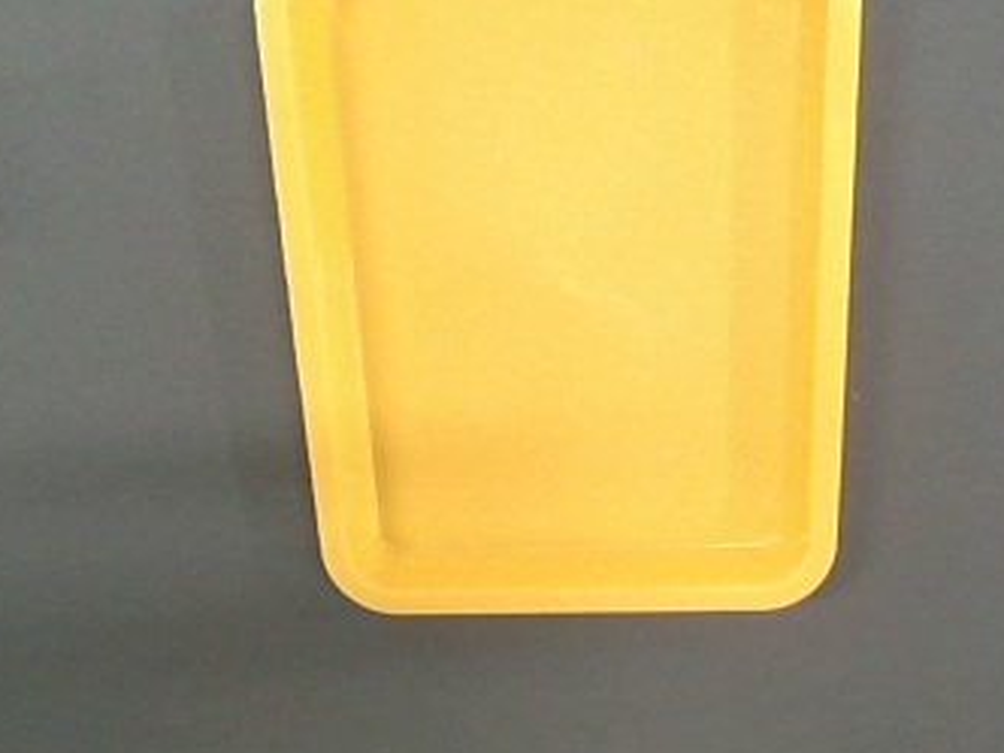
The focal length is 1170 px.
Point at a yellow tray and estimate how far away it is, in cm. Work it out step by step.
Pixel: (563, 131)
Edges: (285, 267), (848, 259)
Span in the image = √((848 - 285)² + (267 - 259)²) = 563 px
Real span ≈ 26.6 cm
Distance = focal length × real span / span in the image = 1170 × 26.6 / 563 = 55.3 cm
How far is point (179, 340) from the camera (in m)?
0.598
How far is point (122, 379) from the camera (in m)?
0.606
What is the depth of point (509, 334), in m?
0.590
